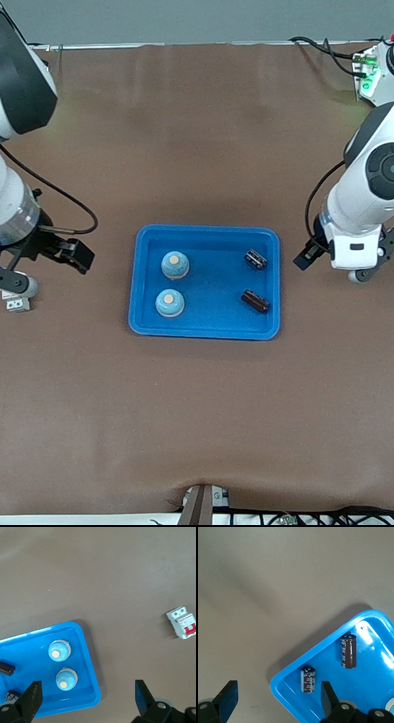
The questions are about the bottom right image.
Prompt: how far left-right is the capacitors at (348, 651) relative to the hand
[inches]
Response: Right: 4.7 inches.

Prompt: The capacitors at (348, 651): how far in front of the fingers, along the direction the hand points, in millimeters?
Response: 141 millimeters.

